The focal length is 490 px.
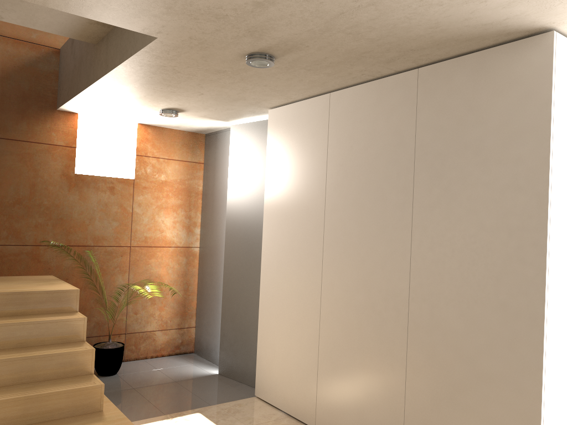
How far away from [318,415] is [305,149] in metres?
1.99

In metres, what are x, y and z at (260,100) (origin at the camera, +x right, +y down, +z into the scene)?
(-0.19, -0.92, 4.04)

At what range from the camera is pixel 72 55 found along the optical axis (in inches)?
171

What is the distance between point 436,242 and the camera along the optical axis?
2.83 metres

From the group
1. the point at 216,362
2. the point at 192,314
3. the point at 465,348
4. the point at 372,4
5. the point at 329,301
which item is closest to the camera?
the point at 372,4

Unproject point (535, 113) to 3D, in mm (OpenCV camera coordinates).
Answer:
(1236, -485, 2411)

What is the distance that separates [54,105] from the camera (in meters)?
4.73

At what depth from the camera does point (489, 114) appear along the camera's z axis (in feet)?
8.54

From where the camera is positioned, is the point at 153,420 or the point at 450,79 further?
the point at 153,420

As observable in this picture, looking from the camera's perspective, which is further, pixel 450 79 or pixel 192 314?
pixel 192 314

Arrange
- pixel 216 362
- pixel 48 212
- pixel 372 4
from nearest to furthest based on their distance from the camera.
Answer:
pixel 372 4 → pixel 48 212 → pixel 216 362

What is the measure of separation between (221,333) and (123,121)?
2.43 meters

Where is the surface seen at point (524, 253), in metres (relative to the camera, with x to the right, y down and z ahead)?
(1.18, 0.20, 2.42)

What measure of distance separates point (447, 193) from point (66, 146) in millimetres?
3696

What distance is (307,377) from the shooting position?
12.1ft

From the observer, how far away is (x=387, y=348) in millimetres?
3078

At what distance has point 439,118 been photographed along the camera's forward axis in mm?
2857

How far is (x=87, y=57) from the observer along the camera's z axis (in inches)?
154

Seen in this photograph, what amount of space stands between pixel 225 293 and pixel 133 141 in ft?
6.30

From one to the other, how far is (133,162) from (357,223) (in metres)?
2.91

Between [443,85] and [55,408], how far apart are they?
3.12m

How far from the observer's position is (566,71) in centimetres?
243
